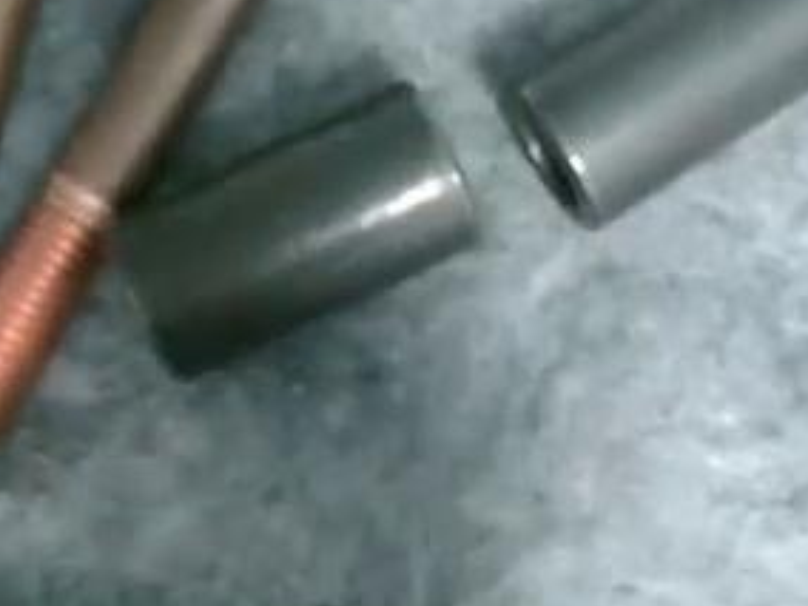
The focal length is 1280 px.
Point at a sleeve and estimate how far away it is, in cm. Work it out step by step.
Position in the image: (303, 226)
Edges: (138, 306), (454, 155)
Size in the image = √((454 − 138)² + (306 − 155)²) = 350 px
Real size ≈ 3.3 cm
Depth = focal length × real size ÷ size in the image = 1280 × 3.3 ÷ 350 = 12.1 cm
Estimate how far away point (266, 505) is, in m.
0.132
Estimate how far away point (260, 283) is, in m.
0.121
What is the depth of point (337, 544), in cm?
13.1
